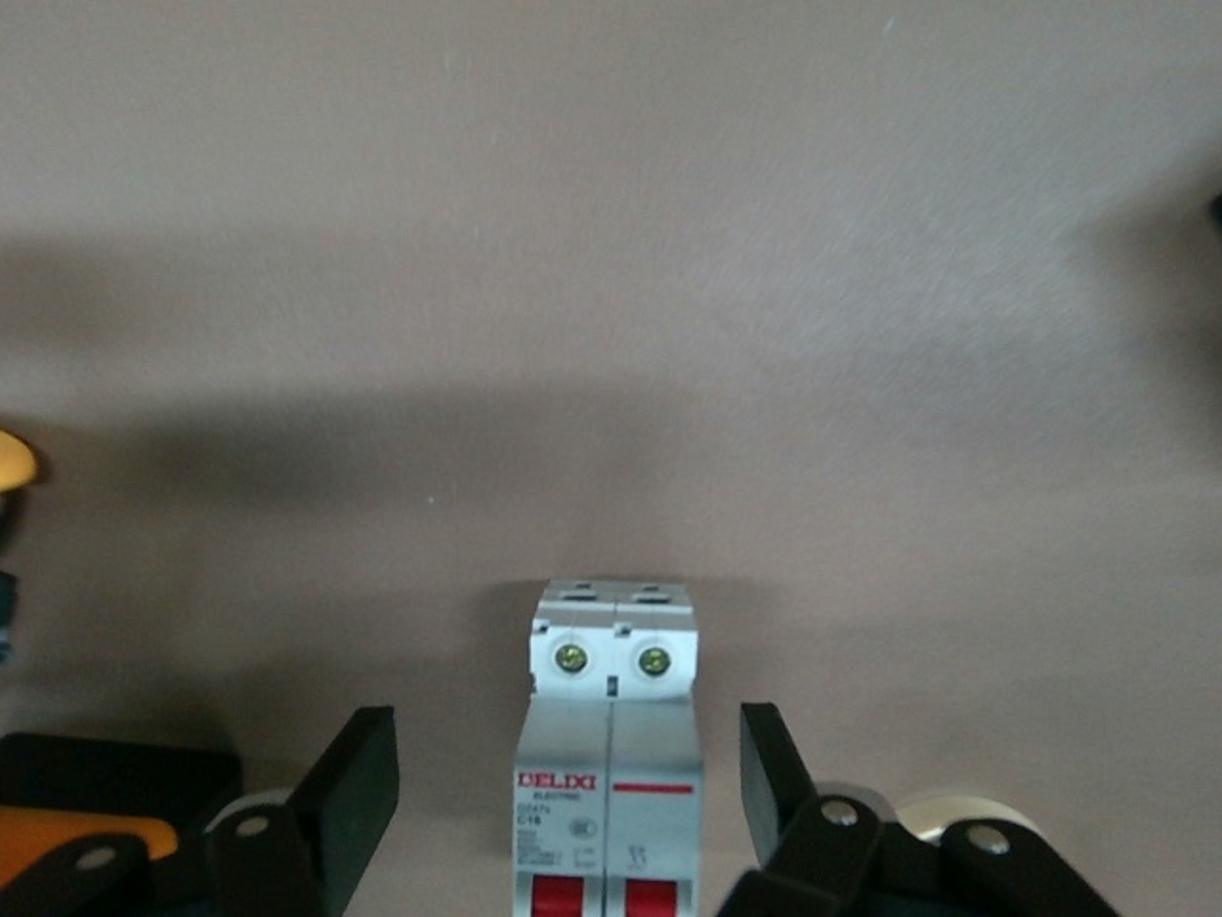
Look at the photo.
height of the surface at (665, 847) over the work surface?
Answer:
0.064 m
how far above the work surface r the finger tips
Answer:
0.038 m
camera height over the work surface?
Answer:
0.191 m
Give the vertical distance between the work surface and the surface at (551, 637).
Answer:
0.040 m
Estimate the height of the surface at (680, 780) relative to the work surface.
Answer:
0.063 m
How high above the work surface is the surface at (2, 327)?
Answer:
0.000 m
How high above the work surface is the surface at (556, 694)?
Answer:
0.042 m
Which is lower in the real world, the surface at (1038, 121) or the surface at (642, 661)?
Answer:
the surface at (1038, 121)
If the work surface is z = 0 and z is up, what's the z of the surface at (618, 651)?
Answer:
0.041 m
